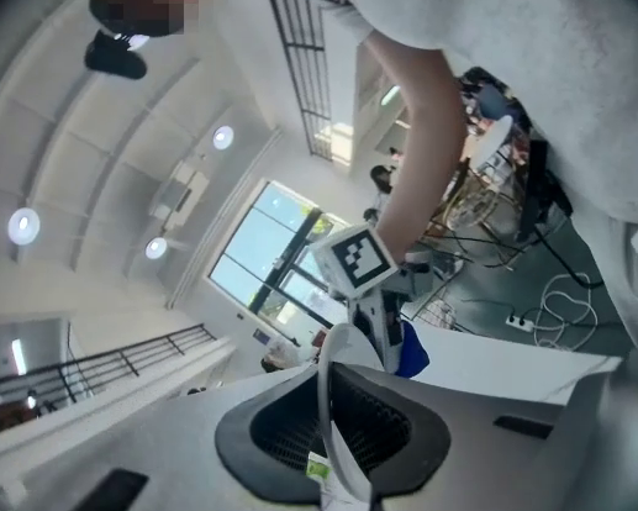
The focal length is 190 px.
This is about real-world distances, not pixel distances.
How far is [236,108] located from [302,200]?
319.1 centimetres

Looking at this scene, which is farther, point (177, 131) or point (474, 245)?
point (177, 131)

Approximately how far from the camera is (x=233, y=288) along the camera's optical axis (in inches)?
199.47

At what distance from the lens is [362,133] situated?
4.15 meters

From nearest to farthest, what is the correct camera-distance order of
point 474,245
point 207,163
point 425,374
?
point 425,374 → point 474,245 → point 207,163

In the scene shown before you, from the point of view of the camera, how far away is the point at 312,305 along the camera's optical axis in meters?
4.80

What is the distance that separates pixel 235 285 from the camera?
16.652 ft

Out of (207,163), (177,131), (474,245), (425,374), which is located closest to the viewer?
(425,374)

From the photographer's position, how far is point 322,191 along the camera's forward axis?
4.93 metres

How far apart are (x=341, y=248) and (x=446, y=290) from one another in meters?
2.45

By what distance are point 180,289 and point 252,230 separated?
9.005ft

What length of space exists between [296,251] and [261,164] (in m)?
2.70

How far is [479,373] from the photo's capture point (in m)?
0.26

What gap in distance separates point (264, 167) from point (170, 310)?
16.436 feet

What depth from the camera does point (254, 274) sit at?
5068mm

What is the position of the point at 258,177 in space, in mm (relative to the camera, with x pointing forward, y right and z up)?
(5228, -1770, 2327)

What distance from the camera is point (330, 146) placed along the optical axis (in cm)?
430.8

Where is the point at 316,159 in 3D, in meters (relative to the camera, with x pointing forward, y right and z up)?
(5.047, -0.075, 2.715)

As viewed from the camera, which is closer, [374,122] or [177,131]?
[177,131]

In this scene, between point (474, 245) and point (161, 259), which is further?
point (161, 259)

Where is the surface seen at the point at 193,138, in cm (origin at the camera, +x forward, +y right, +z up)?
(384.1, -313.2, 298.2)

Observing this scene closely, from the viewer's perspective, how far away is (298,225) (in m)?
5.15

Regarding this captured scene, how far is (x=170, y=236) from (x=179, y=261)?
31.23 inches
